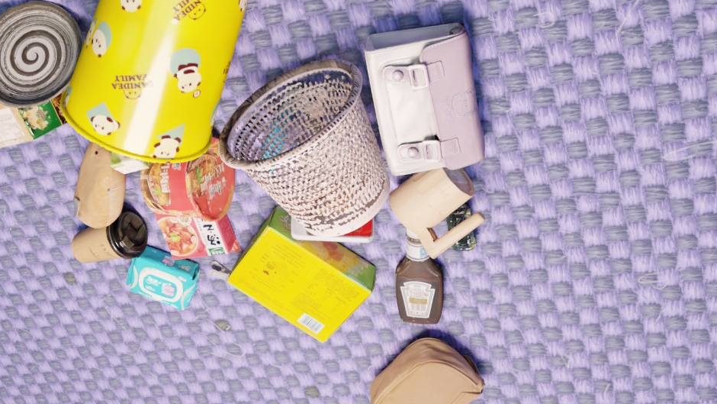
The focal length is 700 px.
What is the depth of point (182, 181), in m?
1.091
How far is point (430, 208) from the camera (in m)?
1.019
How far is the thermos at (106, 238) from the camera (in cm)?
127.2
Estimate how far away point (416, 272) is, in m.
1.145
